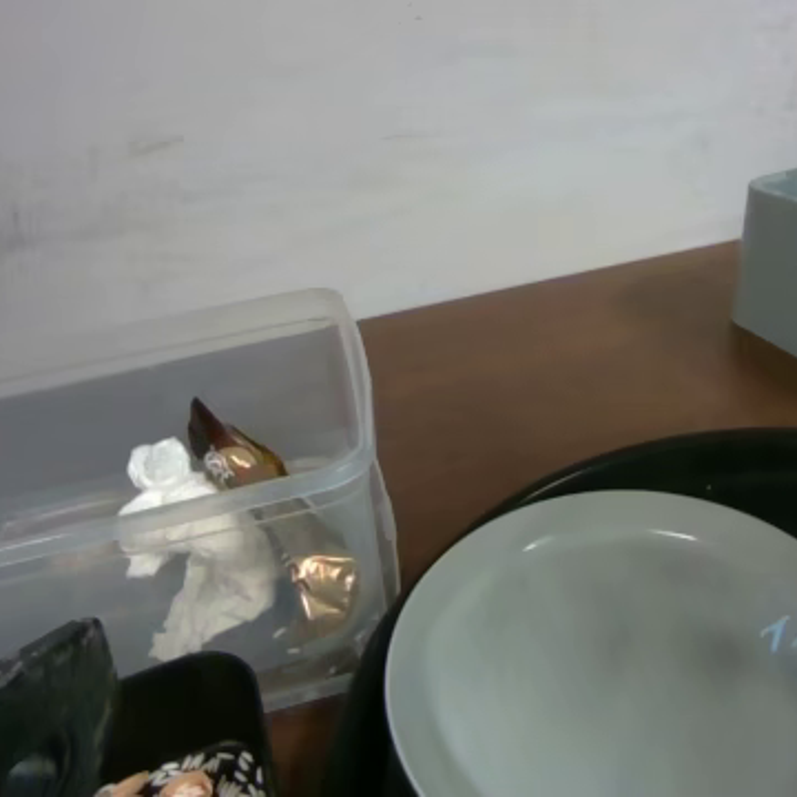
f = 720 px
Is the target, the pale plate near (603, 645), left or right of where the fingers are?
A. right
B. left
A.
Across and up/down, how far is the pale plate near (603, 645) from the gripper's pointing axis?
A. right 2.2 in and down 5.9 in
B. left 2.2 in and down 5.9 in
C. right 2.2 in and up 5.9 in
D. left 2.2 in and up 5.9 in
A.
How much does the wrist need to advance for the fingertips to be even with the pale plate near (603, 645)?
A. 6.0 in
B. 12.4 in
A.
